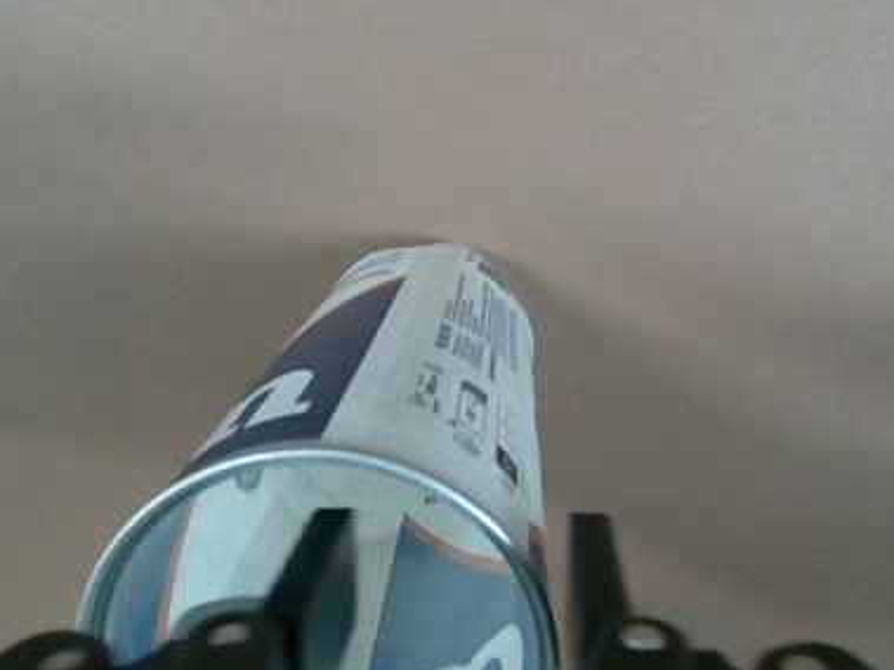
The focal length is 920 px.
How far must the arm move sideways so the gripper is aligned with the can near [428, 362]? That's 9 millimetres left.
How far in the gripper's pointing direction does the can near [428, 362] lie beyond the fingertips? Roughly 34 millimetres.
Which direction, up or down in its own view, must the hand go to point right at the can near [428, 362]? It's up.
